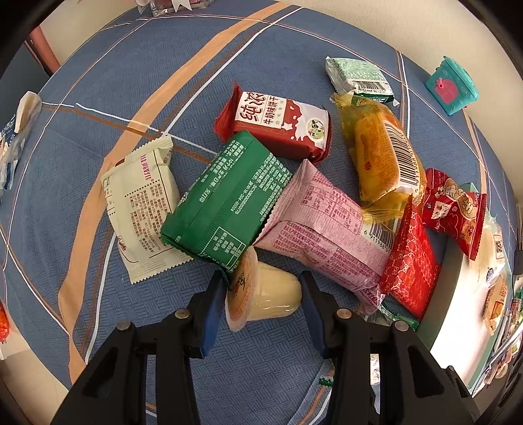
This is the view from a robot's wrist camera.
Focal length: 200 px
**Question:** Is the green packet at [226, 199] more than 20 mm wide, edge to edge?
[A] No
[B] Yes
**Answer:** [B] Yes

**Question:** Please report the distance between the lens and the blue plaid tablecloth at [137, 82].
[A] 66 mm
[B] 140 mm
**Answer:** [B] 140 mm

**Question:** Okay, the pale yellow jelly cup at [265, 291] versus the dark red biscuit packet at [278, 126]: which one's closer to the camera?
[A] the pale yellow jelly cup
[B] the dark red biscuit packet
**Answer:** [A] the pale yellow jelly cup

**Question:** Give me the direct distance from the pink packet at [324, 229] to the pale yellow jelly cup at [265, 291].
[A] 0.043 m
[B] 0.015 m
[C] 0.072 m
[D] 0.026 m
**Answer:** [A] 0.043 m

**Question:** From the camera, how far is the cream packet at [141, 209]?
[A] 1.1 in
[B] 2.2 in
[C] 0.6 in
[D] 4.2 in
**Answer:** [D] 4.2 in

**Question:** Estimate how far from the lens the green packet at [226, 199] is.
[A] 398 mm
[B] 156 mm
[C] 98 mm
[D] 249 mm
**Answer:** [C] 98 mm

